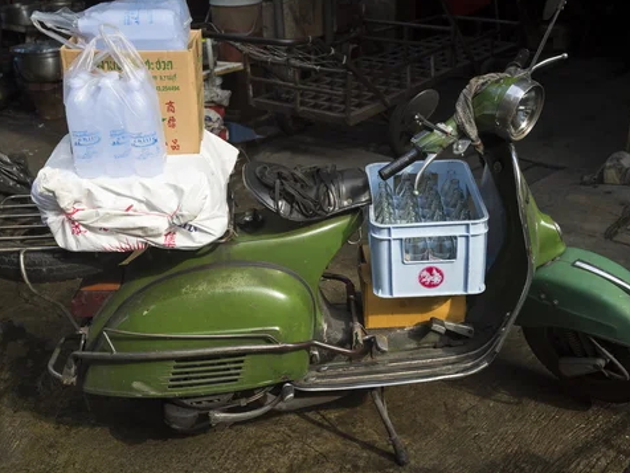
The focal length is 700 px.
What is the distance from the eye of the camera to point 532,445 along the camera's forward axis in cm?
276

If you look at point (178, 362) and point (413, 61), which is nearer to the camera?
point (178, 362)

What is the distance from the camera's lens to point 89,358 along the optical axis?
2482mm

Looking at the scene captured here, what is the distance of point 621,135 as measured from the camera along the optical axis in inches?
233

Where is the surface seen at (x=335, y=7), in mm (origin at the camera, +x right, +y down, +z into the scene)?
(198, -2210, 6711)

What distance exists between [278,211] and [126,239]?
0.52 metres

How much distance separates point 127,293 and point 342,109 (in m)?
3.30

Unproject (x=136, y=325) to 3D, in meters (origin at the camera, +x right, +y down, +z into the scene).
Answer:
(-0.61, 0.31, 2.44)

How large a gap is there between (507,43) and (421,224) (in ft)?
15.6

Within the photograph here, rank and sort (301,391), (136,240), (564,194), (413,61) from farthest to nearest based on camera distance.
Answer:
(413,61)
(564,194)
(301,391)
(136,240)

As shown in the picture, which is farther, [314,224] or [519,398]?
[519,398]

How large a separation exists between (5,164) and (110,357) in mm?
3008

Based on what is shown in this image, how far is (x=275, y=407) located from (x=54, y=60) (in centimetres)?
490

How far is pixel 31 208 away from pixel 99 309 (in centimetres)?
53

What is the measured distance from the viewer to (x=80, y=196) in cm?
222

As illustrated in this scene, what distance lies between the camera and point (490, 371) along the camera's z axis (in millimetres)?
3208

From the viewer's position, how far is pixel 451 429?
9.43ft

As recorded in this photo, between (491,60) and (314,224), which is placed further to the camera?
(491,60)

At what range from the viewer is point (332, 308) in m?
3.04

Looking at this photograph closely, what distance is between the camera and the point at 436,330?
2765mm

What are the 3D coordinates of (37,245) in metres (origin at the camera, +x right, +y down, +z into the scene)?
(-0.94, 0.03, 2.41)

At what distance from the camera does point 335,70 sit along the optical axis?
201 inches

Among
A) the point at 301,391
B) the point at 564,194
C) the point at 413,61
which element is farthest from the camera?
the point at 413,61
